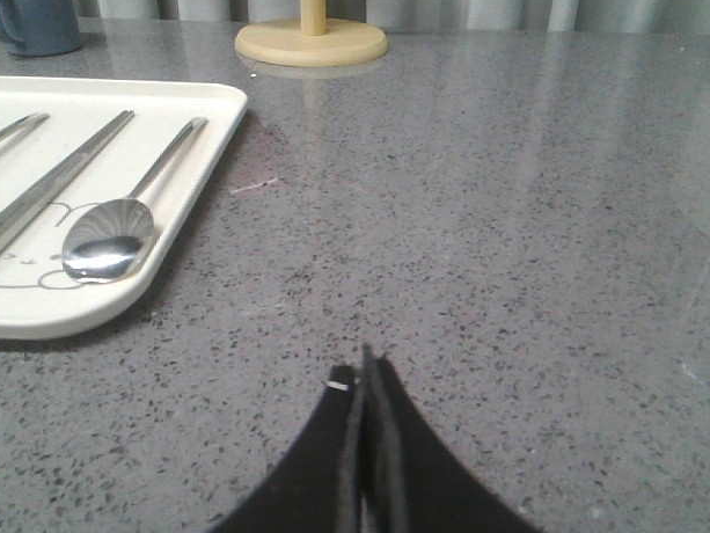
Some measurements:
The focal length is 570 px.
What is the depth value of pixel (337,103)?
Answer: Looks like 427 mm.
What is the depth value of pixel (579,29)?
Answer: 648 mm.
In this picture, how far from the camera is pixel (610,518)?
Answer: The depth is 156 mm.
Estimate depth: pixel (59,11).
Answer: 502 mm or so.
